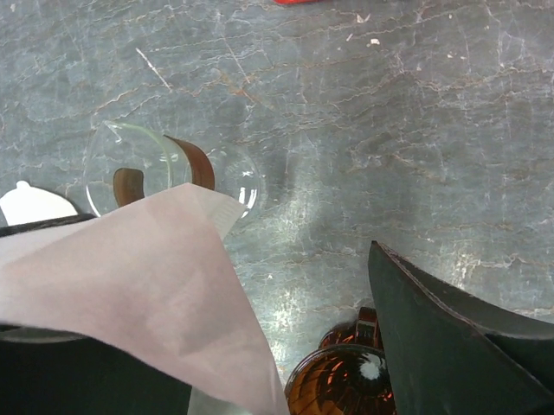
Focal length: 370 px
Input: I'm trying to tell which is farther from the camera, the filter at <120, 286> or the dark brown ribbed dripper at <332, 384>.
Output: the dark brown ribbed dripper
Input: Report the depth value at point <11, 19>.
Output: 47.8 cm
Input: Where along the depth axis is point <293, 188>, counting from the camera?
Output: 34.9 cm
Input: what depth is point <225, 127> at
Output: 37.4 cm
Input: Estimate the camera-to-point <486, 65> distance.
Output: 29.1 cm
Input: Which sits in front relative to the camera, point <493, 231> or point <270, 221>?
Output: point <493, 231>
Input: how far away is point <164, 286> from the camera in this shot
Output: 10.1 cm
